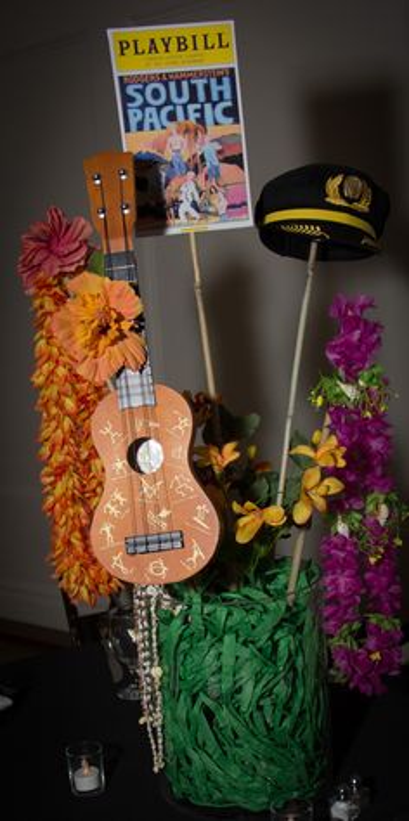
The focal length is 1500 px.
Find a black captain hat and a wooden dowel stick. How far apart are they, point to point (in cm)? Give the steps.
Black captain hat: at (323, 213), depth ≈ 183.4 cm
Wooden dowel stick: at (295, 371), depth ≈ 183.5 cm
Gap across the image ≈ 19.6 cm
Depth gap = 183.5 − 183.4 = 0.1 cm
Total distance = √(gap across the image² + depth gap²) = √(19.6² + 0.1²) = 19.6 cm
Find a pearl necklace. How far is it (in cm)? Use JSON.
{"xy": [149, 665], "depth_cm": 185.0}
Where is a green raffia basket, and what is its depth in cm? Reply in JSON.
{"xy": [246, 693], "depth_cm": 173.2}
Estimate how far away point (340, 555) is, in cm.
221.4
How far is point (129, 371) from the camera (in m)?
1.780
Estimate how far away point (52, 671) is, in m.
2.279
